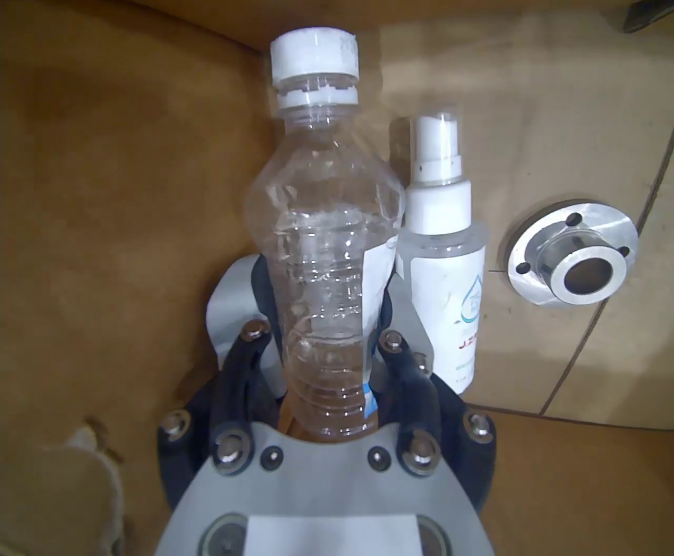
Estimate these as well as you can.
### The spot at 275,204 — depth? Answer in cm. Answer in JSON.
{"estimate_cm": 8.5}

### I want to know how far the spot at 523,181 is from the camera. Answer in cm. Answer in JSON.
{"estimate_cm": 11.4}

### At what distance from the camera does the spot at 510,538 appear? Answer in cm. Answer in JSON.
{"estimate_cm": 10.9}

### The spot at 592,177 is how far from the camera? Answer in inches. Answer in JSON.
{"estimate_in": 4.2}

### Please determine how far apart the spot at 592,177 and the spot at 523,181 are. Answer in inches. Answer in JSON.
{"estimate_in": 1.2}

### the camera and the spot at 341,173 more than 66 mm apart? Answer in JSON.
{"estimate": true}

